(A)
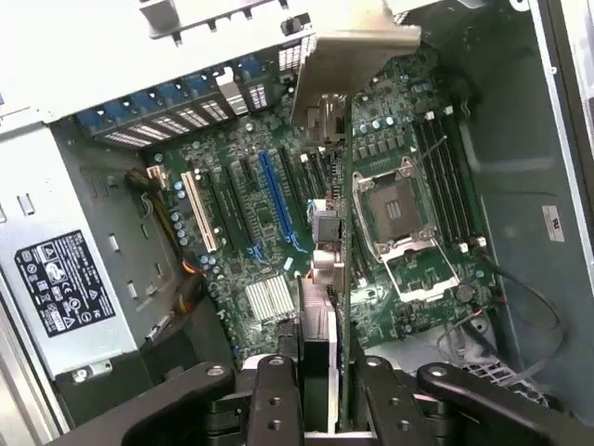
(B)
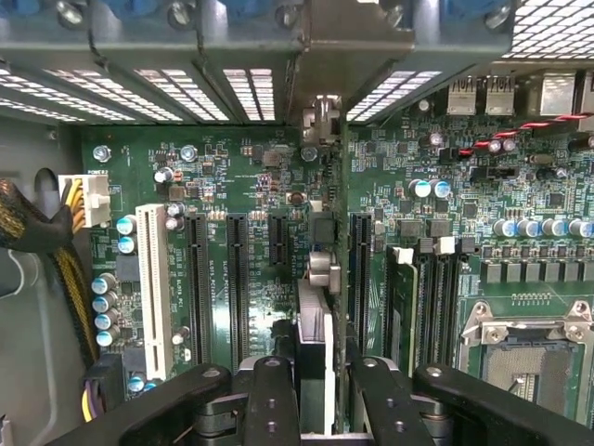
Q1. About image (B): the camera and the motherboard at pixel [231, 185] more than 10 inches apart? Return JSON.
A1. {"estimate": false}

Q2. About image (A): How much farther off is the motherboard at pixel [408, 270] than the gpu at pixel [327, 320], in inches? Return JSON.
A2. {"estimate_in": 10.9}

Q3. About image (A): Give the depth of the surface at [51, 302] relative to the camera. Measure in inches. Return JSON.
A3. {"estimate_in": 9.9}

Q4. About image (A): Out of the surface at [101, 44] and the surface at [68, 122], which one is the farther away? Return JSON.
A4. {"estimate": "surface at [101, 44]"}

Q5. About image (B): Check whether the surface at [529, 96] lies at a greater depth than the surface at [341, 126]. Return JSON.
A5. {"estimate": true}

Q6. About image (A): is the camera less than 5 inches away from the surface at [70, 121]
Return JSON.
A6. {"estimate": false}

